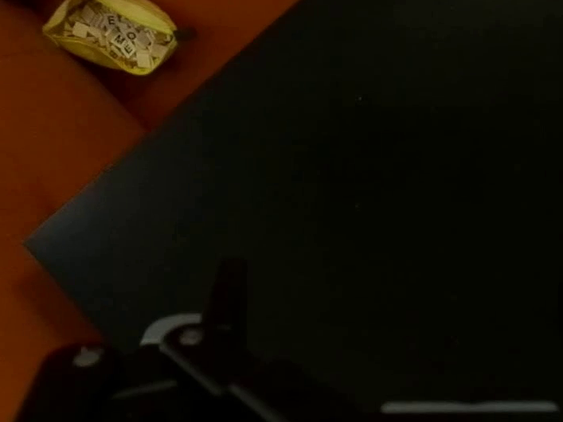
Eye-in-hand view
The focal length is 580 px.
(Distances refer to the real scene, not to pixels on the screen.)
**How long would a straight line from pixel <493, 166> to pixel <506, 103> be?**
0.043 meters.

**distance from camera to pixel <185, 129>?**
0.420 meters.

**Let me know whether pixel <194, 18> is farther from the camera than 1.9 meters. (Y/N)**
N.

